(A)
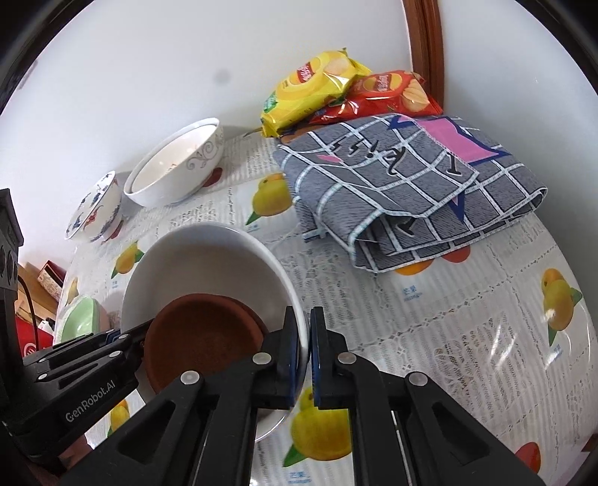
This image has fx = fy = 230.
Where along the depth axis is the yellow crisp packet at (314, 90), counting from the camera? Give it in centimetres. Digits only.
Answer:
26.0
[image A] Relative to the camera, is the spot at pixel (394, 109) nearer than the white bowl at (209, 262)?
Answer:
No.
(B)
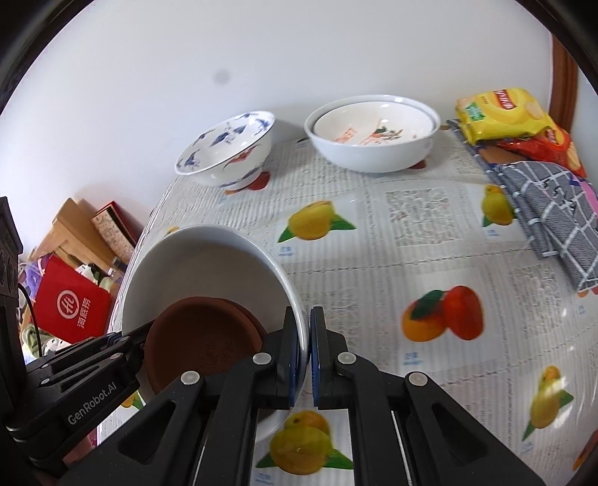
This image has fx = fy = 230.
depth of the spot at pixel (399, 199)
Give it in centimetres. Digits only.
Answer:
25.3
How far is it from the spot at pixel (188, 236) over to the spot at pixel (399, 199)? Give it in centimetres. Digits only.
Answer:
23.0
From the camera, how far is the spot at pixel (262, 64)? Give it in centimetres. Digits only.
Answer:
29.5
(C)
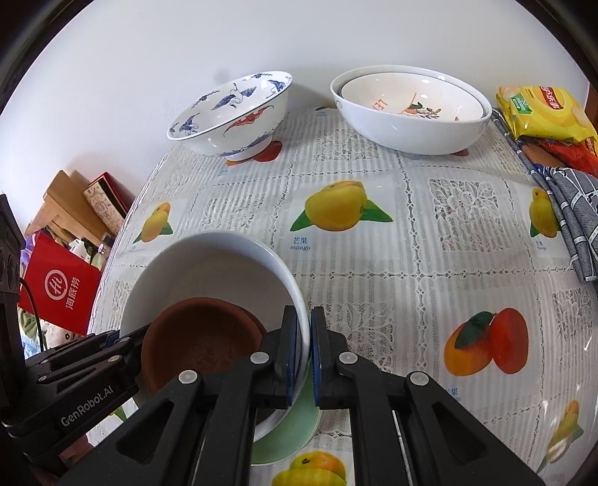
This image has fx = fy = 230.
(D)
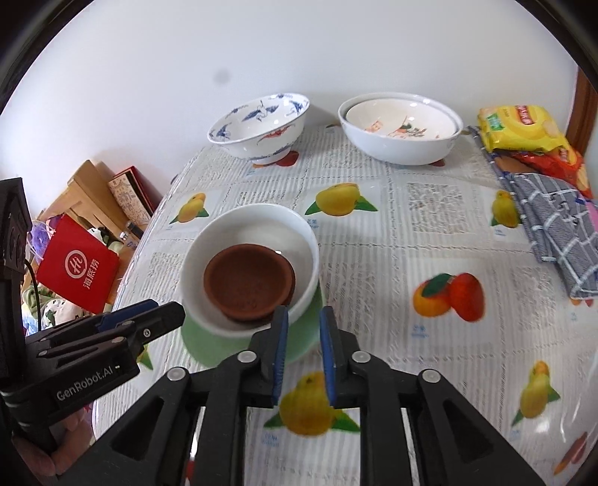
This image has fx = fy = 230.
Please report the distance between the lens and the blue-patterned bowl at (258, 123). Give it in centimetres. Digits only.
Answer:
39.9
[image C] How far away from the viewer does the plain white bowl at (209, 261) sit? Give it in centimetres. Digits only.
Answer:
13.8
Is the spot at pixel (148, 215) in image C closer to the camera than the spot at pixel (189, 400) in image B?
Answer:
No.
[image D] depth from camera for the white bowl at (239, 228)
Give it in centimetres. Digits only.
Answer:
21.3
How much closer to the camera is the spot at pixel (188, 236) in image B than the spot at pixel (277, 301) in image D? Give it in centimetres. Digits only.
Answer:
4.6
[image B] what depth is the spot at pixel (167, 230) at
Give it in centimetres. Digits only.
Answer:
35.5
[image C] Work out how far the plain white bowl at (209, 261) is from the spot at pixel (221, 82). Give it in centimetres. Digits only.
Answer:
34.9
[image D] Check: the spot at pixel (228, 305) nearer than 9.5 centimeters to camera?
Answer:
No.
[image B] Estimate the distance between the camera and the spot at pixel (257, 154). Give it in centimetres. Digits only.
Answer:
30.0
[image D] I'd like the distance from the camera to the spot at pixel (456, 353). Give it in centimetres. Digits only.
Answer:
16.5
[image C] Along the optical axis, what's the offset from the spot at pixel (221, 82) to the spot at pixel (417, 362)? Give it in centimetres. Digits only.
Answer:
-16.2
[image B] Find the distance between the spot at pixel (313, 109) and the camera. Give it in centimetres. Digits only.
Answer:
36.8
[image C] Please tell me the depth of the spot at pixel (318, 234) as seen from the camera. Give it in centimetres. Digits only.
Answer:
19.6
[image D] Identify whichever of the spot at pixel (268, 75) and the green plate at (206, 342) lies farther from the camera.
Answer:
spot at pixel (268, 75)
